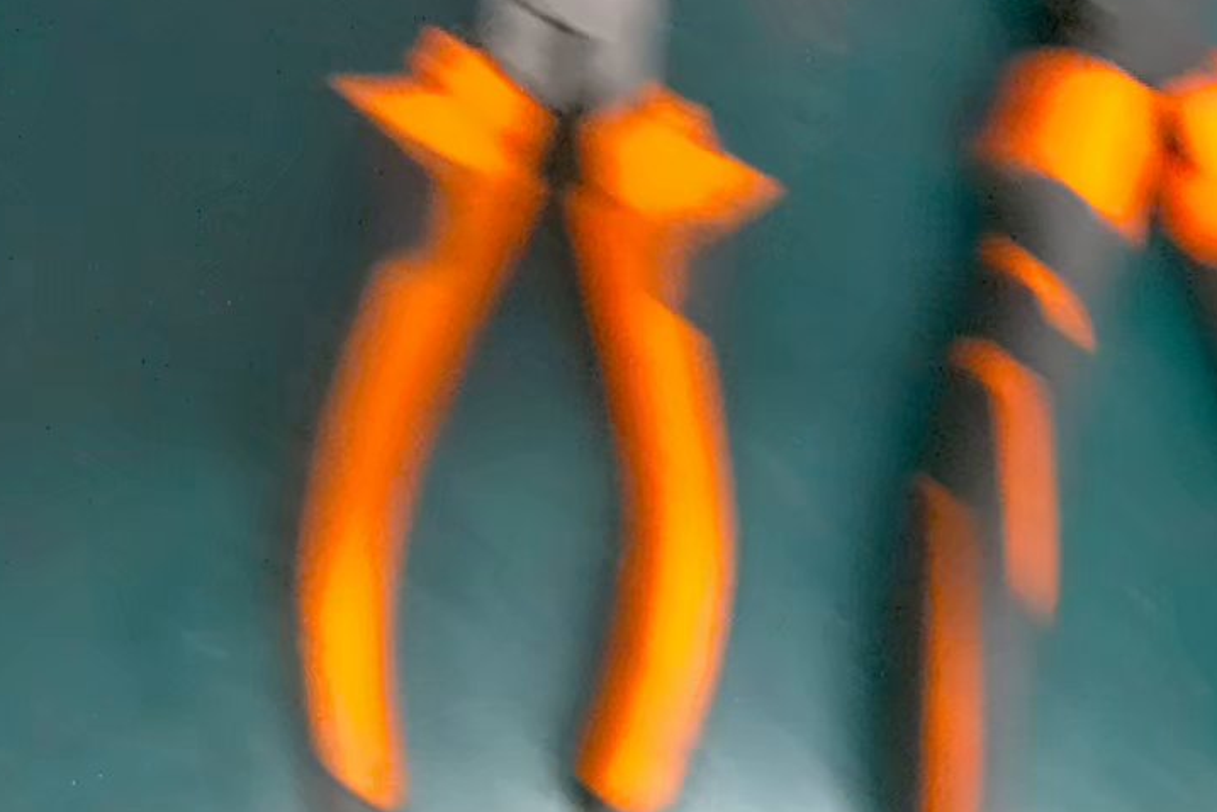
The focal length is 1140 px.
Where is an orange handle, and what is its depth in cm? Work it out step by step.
Location: (667, 192)
Opposite edges: (602, 805), (684, 102)
Span in pixels = sqrt((684 - 602)^2 + (805 - 102)^2) = 708 px
Physical span: about 9.0 cm
Depth = focal length * physical span / span in pixels = 1140 * 9.0 / 708 = 14.5 cm
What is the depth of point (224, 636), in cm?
15.2
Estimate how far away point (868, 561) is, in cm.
17.6
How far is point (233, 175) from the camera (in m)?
0.150
